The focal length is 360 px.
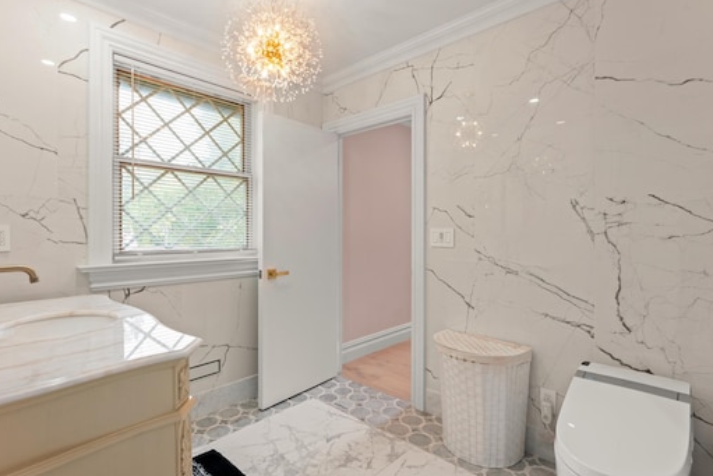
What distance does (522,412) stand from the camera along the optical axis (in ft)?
6.15

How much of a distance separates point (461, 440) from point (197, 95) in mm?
2559

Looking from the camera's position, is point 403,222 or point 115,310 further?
point 403,222

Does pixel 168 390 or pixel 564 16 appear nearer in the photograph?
pixel 168 390

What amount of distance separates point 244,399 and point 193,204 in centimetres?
137

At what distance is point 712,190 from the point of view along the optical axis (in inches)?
59.0

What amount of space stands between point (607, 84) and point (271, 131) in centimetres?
187

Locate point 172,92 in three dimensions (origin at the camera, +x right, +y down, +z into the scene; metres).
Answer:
(-1.15, -0.90, 2.16)

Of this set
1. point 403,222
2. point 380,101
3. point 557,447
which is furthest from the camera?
point 403,222

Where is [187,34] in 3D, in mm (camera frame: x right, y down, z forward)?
(-1028, -1234, 2119)

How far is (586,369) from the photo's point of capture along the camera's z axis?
1.67 m

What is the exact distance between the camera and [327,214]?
2.80m

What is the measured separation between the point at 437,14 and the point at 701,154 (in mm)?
1431

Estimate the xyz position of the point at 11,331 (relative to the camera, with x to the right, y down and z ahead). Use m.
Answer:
(-1.16, 0.31, 1.15)

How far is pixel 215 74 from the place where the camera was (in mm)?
2263

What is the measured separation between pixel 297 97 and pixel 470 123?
4.42 ft

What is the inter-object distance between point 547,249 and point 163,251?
7.06 ft

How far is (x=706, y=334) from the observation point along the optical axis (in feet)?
4.98

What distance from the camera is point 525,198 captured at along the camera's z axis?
1946mm

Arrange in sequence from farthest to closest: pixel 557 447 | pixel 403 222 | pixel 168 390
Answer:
pixel 403 222 > pixel 557 447 > pixel 168 390

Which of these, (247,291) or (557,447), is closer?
(557,447)

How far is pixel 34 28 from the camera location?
1601 mm

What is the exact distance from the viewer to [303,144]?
2600mm
